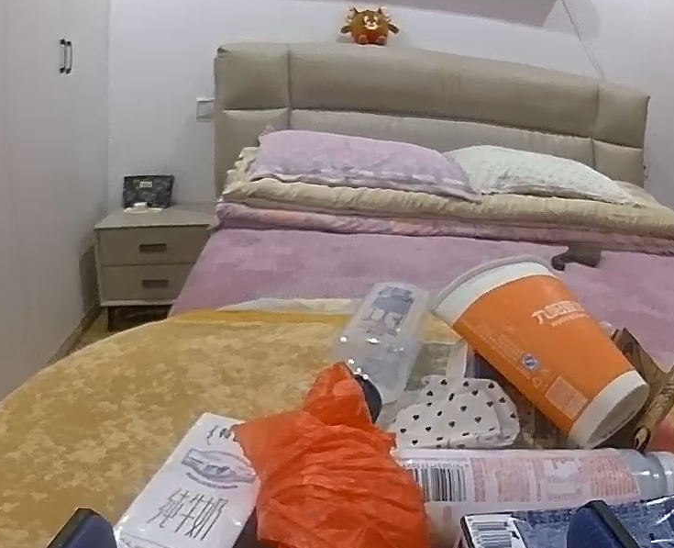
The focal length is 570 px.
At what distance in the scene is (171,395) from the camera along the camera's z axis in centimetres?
37.0

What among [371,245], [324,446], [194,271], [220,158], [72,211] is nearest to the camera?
[324,446]

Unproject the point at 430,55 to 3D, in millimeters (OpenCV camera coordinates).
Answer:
(378, -912, 2201)

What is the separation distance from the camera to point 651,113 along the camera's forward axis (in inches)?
94.84

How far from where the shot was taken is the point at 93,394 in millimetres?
363

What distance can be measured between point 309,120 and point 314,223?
0.694 meters

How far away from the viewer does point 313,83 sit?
2.149m

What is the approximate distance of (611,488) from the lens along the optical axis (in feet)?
0.787

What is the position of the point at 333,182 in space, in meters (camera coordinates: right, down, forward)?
(-0.011, -0.284, 1.735)

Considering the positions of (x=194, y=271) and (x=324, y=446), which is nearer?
(x=324, y=446)

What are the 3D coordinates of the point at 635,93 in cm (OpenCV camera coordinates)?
(135.7, -87.9, 226.1)

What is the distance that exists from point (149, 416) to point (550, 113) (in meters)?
2.300

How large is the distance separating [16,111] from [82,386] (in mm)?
1475

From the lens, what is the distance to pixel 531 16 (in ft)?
7.488

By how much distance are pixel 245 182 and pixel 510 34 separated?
1.446 metres

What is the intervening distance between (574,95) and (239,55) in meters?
1.406

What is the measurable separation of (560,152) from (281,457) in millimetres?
2337

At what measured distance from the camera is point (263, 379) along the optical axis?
0.400 meters

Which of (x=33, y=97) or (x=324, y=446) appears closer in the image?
(x=324, y=446)

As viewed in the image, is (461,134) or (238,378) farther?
(461,134)

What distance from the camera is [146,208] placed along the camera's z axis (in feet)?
7.549

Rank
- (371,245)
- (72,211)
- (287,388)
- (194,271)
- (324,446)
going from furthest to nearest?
(72,211) > (371,245) > (194,271) > (287,388) > (324,446)

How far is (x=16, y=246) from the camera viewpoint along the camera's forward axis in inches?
60.45
